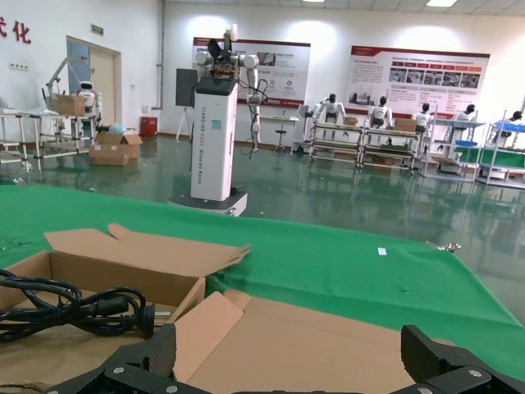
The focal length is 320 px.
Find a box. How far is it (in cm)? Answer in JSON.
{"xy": [68, 106], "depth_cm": 478.7}
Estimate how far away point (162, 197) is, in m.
3.587
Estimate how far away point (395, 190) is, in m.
4.574
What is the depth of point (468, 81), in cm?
590.6
